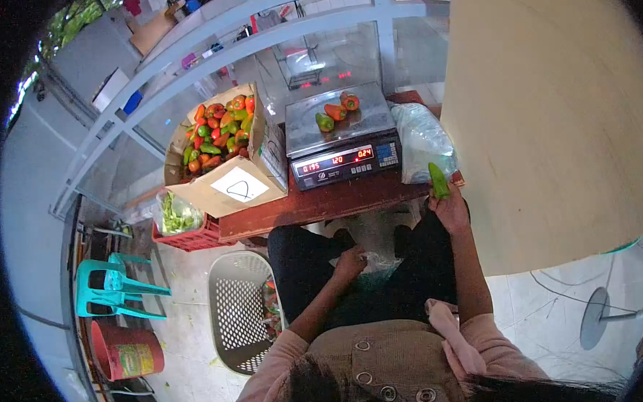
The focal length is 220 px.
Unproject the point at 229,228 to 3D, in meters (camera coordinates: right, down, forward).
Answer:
(-0.334, 0.099, 0.759)

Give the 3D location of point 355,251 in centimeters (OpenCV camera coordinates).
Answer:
(8.9, 13.4, 57.3)

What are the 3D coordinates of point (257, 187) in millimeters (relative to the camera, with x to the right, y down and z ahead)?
(-192, -38, 646)

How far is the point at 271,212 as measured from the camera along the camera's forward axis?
710mm

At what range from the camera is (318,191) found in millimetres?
707

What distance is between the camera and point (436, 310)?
33.5 cm

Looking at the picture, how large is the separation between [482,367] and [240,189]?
0.661 metres

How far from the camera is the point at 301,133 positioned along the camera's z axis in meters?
0.691

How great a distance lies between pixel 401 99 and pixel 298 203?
1.697 feet

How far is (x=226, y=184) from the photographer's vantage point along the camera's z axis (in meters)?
0.572

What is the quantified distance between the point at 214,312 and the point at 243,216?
39.3cm

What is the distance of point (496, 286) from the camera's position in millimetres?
759

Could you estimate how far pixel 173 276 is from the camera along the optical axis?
1280mm

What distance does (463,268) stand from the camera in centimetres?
39.3

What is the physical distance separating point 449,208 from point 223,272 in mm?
805

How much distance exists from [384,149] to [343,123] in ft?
0.505

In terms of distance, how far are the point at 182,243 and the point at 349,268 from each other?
1.086 m

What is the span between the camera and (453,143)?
0.604 metres
